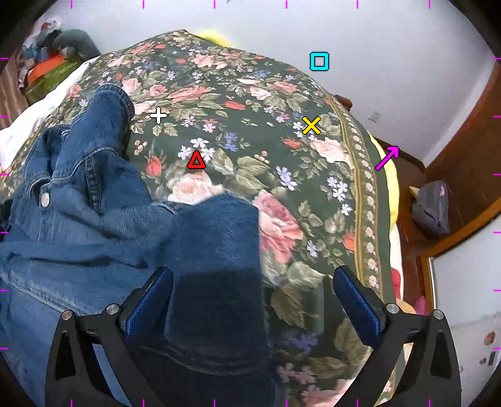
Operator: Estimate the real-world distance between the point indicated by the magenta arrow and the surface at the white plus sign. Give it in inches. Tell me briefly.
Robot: My estimate is 75.3 inches.
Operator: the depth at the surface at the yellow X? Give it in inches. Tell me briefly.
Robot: The depth is 9.5 inches.
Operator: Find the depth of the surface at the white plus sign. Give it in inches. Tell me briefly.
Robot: I'd say 7.0 inches.
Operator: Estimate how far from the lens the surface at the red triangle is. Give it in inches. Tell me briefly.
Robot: I'd estimate 6.2 inches.
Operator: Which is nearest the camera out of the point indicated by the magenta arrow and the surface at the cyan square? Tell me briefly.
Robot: It's the surface at the cyan square.
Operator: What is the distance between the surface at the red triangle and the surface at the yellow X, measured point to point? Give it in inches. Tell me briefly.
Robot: Roughly 6.8 inches in a straight line.
